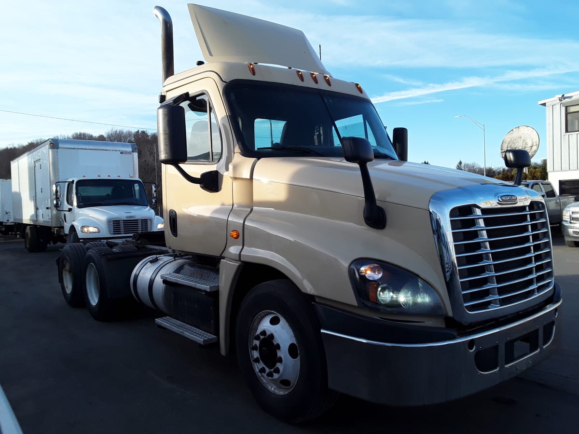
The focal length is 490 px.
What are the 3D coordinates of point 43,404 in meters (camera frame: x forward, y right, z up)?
(4.11, -2.05, -1.56)

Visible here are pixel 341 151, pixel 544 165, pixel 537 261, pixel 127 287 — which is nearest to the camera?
pixel 537 261

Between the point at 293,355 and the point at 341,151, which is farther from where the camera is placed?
the point at 341,151

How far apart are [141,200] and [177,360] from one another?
8.73 meters

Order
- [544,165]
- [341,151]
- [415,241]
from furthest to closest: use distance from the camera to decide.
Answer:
[544,165], [341,151], [415,241]

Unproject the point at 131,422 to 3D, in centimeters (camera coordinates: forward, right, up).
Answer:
(375, -120, -156)

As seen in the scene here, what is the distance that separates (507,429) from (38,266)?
41.4 feet

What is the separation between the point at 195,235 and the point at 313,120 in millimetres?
1537

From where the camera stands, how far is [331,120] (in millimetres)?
4617

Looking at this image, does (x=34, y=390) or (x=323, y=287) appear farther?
(x=34, y=390)

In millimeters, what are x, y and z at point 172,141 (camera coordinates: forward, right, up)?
(4035, -953, 621)

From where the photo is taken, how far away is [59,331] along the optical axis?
6359 mm

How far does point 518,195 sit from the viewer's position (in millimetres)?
3453

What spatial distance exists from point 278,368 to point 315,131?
2.09m

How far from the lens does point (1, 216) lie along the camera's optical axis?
2361 cm

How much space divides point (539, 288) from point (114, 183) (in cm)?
1188

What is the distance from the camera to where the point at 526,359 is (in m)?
3.33

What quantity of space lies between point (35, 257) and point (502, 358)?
15.5 metres

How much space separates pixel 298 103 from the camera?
15.0ft

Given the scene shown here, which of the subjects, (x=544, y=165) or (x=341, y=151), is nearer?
(x=341, y=151)

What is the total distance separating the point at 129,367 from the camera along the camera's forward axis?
16.3 ft

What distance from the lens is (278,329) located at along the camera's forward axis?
3.57 metres

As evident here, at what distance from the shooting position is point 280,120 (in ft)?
14.4
